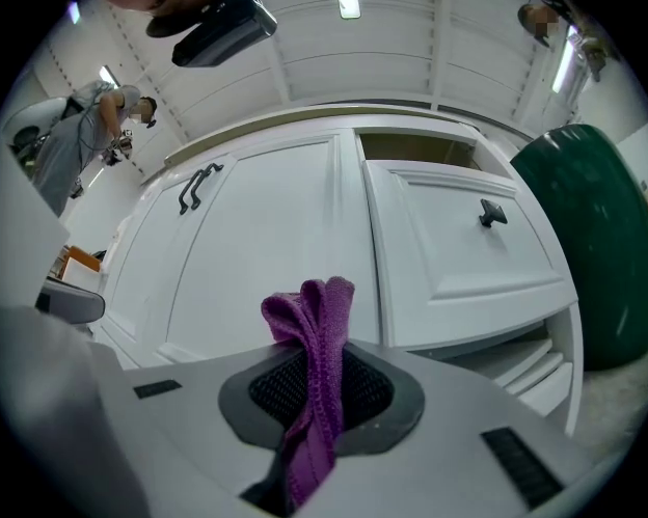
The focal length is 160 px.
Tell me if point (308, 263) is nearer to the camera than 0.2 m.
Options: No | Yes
Yes

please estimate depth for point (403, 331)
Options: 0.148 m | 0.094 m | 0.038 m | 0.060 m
0.094 m

